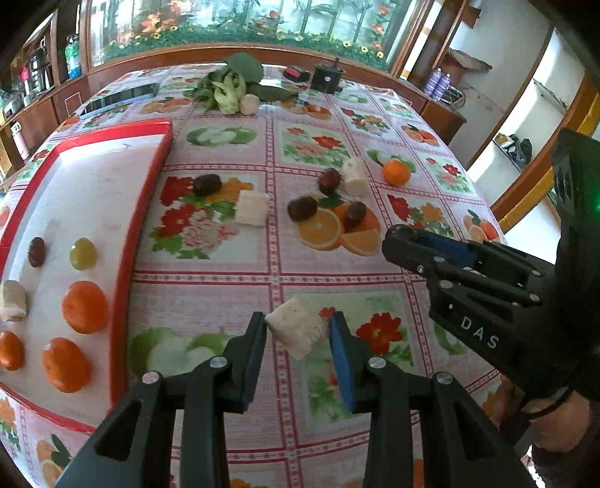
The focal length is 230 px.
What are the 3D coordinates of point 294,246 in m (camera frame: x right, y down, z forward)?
(-0.001, -0.010, 0.184)

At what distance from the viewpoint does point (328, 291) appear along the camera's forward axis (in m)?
0.171

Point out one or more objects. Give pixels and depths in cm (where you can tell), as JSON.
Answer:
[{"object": "red-rimmed tray", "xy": [141, 210], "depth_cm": 14.5}, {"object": "orange", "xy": [396, 172], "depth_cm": 24.2}, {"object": "pale white fruit chunk", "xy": [296, 327], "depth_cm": 10.3}, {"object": "dark date", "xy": [37, 250]}, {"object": "green grape", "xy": [82, 253]}]

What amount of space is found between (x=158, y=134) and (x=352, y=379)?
29.1 cm

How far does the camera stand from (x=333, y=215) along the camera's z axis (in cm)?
21.1

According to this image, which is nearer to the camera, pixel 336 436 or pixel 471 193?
pixel 336 436

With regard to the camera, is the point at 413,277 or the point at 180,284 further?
the point at 413,277

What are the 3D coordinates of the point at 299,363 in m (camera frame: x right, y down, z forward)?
(0.002, 0.068, 0.139)

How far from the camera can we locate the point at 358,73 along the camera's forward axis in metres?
0.926

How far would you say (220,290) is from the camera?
152mm

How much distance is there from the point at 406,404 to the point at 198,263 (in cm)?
15.3

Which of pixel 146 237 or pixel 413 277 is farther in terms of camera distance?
pixel 413 277

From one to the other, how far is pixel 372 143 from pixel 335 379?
1.063 feet

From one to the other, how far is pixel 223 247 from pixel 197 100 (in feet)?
0.953

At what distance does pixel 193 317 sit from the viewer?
0.138 metres

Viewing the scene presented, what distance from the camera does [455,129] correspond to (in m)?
1.117

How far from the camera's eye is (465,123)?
3.430 ft

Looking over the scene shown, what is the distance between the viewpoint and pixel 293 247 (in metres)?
0.183
